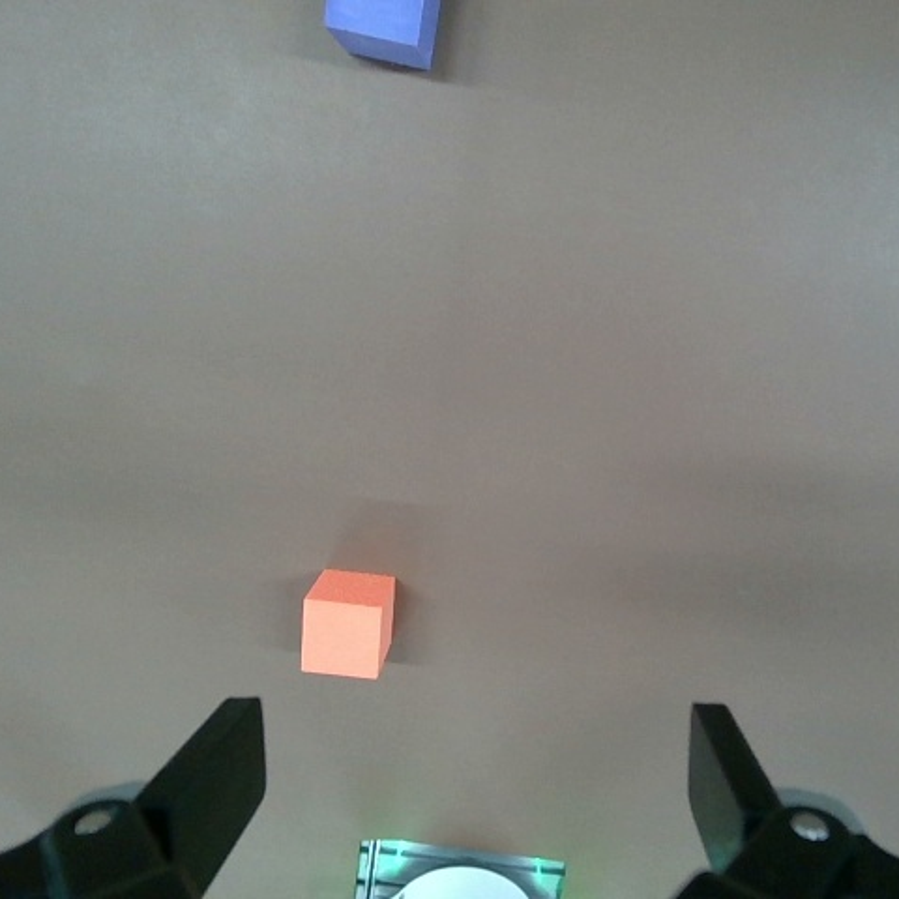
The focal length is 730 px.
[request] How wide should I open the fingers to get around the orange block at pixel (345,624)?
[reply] Roughly 6.9 cm.
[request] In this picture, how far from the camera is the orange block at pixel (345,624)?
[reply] Roughly 56.0 cm.
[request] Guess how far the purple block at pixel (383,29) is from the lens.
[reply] Roughly 44.9 cm.
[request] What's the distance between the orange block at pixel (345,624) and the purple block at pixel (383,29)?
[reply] Roughly 41.6 cm.
